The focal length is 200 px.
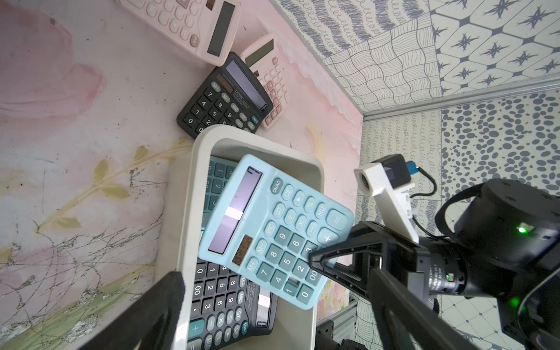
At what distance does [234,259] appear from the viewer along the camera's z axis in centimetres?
22.0

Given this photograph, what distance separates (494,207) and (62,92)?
0.44 metres

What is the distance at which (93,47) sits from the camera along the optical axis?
0.750 ft

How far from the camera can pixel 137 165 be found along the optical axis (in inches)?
10.20

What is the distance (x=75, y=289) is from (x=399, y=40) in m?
0.77

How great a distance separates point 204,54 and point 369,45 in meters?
0.48

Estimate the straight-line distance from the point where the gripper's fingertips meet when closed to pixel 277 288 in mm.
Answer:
146

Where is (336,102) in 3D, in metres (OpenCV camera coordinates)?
(0.204, -0.216, 0.670)

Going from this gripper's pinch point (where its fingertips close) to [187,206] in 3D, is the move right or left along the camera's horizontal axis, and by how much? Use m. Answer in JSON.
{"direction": "left", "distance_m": 0.076}

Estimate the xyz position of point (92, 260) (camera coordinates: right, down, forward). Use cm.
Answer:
(-21.2, 9.8, 22.6)

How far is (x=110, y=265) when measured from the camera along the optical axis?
0.24 meters

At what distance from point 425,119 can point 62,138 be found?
0.99m

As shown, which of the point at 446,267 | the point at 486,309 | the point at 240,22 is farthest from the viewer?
the point at 486,309

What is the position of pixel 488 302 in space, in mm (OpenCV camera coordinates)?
(598, 349, 554)

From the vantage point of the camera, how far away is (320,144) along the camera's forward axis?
1.943ft

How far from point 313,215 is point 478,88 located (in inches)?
32.03

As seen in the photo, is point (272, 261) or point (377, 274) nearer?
point (377, 274)

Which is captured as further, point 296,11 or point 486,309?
point 486,309

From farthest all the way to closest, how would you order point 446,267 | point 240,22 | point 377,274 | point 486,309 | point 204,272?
point 486,309
point 240,22
point 204,272
point 446,267
point 377,274

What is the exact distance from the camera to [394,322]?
3.23 inches

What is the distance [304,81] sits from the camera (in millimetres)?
535

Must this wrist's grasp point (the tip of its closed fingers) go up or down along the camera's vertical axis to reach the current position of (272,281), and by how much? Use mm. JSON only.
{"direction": "down", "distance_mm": 66}

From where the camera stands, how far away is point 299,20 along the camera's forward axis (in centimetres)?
51.6

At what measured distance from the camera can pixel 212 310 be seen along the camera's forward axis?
0.26m

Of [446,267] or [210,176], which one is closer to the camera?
[446,267]

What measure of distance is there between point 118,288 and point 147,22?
0.32 meters

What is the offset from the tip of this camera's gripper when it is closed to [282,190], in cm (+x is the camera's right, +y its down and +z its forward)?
(0.7, -3.0, 12.5)
